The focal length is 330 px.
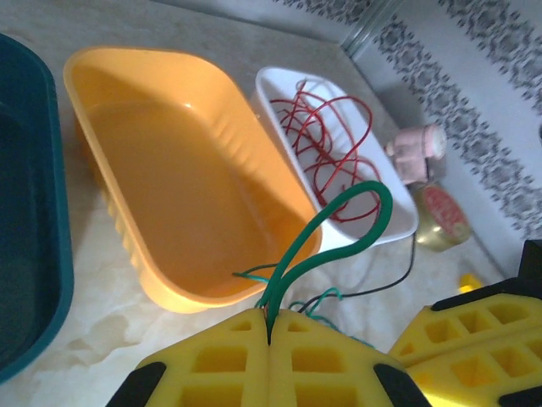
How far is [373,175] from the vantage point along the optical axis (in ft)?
1.43

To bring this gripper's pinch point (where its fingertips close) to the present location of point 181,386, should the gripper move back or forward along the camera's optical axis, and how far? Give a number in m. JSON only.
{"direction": "back", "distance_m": 0.036}

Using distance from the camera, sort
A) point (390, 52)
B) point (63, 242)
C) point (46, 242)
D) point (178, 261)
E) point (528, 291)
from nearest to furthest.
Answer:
point (528, 291) < point (63, 242) < point (46, 242) < point (178, 261) < point (390, 52)

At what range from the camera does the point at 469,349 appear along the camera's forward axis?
111 millimetres

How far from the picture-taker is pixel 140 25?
0.43 m

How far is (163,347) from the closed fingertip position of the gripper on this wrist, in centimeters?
18.5

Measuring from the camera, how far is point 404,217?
392 millimetres

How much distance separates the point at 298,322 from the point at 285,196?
0.25m

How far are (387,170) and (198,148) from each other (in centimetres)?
23.6

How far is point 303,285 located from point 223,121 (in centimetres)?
19.5

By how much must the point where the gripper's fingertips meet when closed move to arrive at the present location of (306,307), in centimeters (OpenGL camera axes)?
(4.0, -6.4, -23.2)

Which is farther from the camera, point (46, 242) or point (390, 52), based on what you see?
point (390, 52)

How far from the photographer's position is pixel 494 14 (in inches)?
22.29

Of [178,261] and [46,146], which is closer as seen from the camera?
[46,146]

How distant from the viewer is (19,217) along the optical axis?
0.24m

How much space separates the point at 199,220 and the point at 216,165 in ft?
0.24

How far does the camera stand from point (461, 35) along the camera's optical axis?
608 mm

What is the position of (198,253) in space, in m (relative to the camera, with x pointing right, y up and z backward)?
(-0.059, -0.042, -0.297)

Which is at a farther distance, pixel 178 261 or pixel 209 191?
pixel 209 191

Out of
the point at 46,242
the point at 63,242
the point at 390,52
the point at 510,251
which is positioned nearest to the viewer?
the point at 63,242

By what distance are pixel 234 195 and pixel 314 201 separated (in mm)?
88

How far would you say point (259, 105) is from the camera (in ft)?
1.20

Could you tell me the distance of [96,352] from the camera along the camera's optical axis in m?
0.22

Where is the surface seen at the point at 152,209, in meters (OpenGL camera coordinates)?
(-0.101, -0.003, -0.297)

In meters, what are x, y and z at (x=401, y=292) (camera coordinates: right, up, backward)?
(0.168, -0.106, -0.407)

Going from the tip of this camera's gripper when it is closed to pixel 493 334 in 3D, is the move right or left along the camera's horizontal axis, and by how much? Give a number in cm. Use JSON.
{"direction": "right", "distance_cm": 7.7}

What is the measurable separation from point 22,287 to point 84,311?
4.2 centimetres
